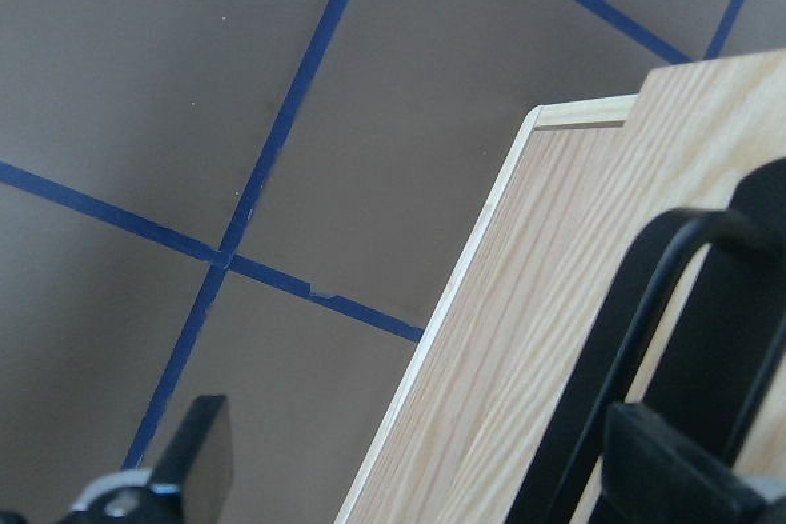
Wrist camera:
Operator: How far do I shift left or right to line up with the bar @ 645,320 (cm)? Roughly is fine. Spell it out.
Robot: Five centimetres right.
